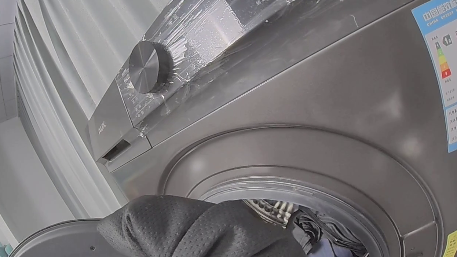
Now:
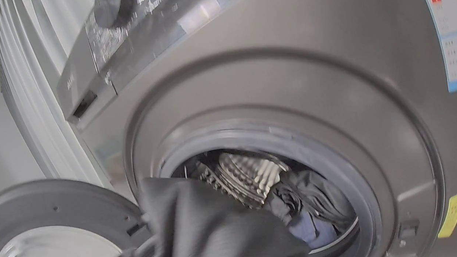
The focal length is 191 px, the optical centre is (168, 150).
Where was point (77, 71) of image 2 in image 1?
[109, 119]
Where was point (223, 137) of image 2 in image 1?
[253, 190]
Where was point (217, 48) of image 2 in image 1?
[248, 119]
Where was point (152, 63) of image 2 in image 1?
[187, 125]
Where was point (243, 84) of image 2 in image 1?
[271, 148]
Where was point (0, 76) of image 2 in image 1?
[18, 102]
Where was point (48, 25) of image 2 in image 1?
[66, 57]
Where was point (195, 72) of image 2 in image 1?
[227, 135]
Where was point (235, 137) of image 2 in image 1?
[263, 191]
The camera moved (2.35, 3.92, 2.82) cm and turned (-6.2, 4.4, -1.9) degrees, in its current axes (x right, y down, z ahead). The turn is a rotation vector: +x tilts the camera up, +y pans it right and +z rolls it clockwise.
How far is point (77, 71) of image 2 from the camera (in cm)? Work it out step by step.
In image 1: (109, 119)
Lens distortion: too large to triangulate
Depth by eye ~ 27.7 cm
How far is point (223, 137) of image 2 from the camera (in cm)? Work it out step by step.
In image 1: (253, 190)
Lens distortion: too large to triangulate
Depth by eye ~ 18.8 cm
